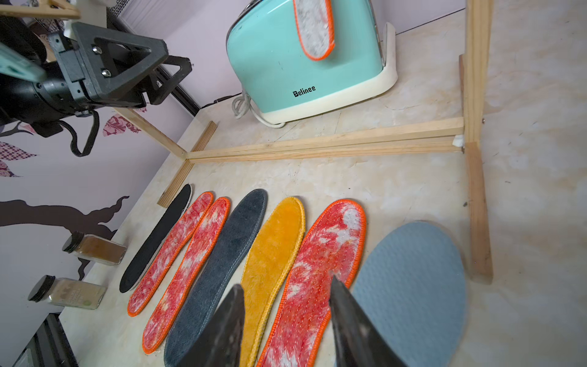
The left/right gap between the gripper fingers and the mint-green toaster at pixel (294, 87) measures 1 centimetre right.
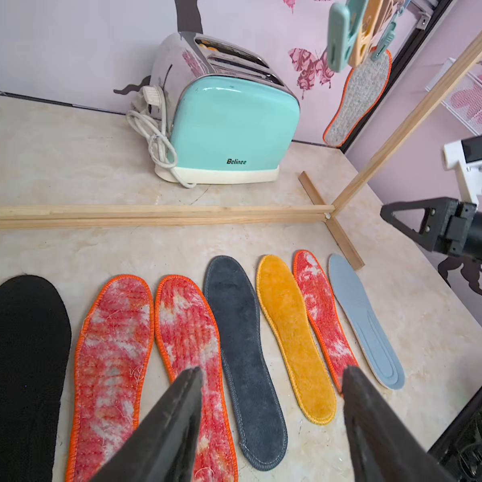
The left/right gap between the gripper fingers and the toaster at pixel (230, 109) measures 6 centimetres left.
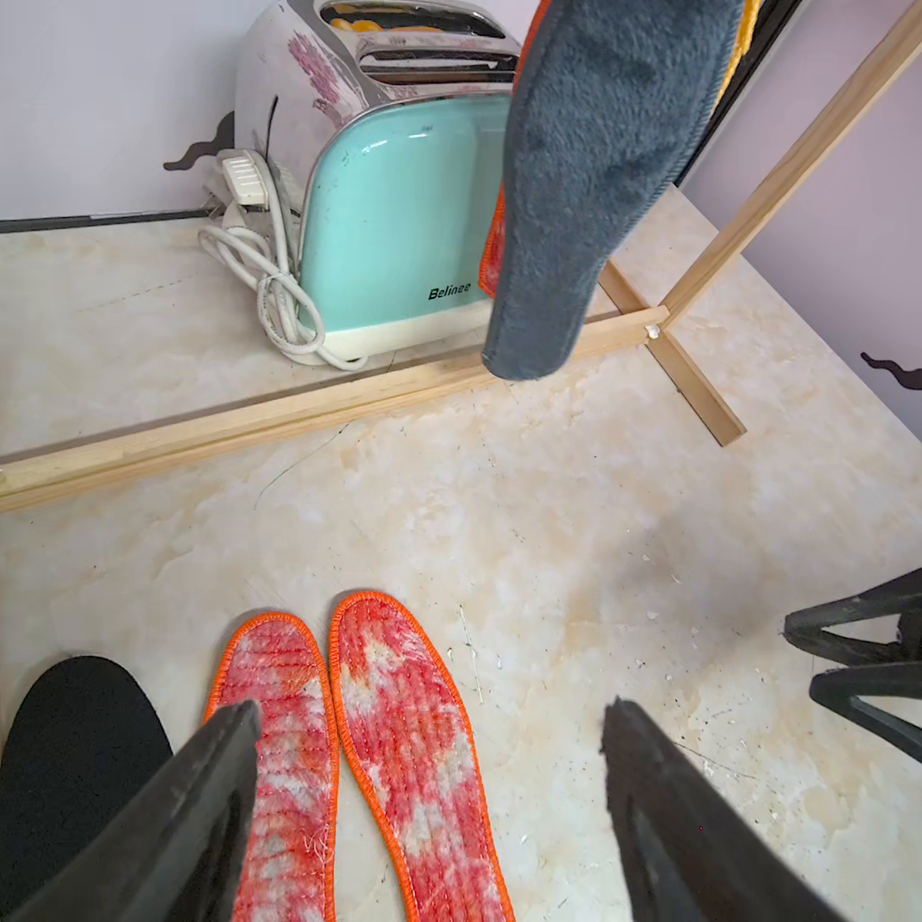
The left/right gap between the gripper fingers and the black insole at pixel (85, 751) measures 17 centimetres left.
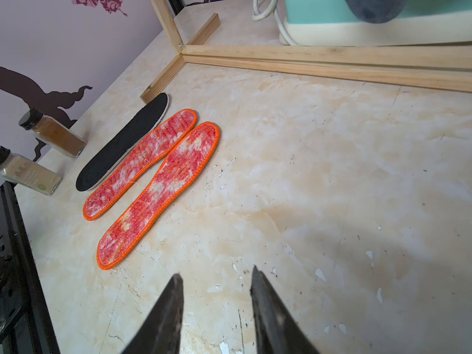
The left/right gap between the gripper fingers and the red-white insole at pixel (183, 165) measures 5 centimetres left.
